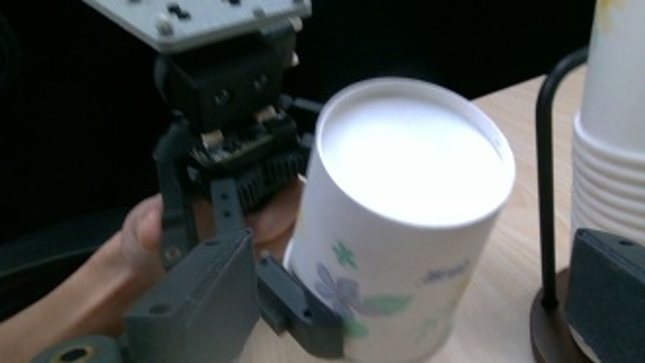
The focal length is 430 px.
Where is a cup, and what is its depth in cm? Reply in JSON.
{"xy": [404, 217], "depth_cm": 10.3}
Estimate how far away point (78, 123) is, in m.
0.995
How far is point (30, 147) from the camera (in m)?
1.000
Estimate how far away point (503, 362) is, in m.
0.206
